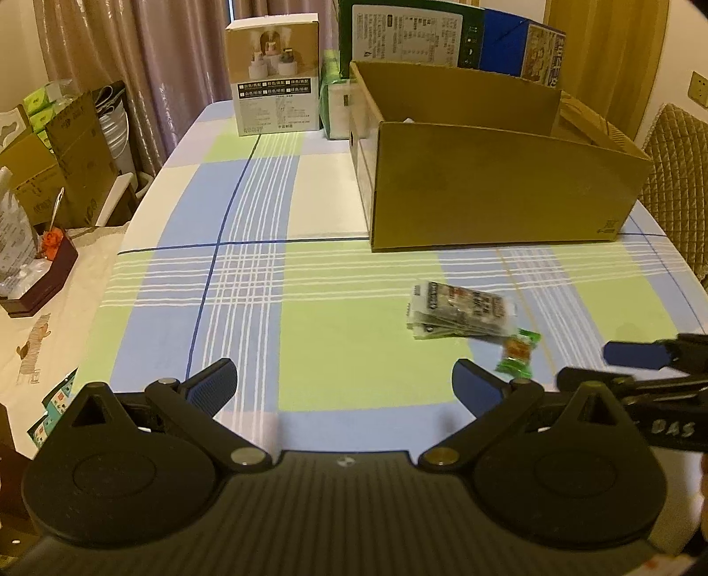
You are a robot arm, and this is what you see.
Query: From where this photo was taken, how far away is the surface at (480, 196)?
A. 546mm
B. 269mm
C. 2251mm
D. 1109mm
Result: B.
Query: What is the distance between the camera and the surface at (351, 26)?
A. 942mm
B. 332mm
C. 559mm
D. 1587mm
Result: B.
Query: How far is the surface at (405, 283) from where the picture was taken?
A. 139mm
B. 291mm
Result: B.
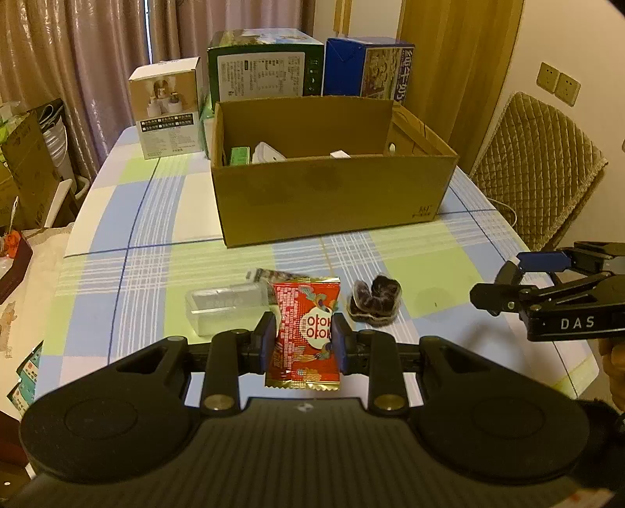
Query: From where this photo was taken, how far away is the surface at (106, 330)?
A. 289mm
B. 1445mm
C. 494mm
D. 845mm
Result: A.
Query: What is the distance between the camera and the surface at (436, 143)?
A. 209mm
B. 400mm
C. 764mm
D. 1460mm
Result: B.
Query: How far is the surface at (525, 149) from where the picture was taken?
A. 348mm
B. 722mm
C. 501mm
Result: B.
